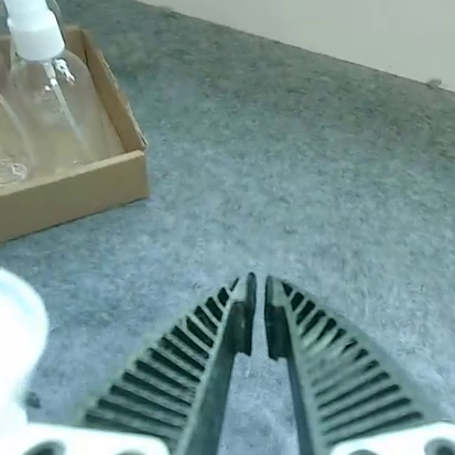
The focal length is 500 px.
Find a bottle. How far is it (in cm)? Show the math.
Pixel: (52, 88)
Endpoints: (9, 83), (72, 52)
Size in pixels = sqrt((72 - 9)^2 + (83 - 52)^2) = 70 px
Actual size ≈ 3.7 cm
Distance = focal length * actual size / size in pixels = 500 * 3.7 / 70 = 26.4 cm
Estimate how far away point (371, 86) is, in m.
0.442
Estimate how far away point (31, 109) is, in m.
0.271
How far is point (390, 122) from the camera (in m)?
0.413
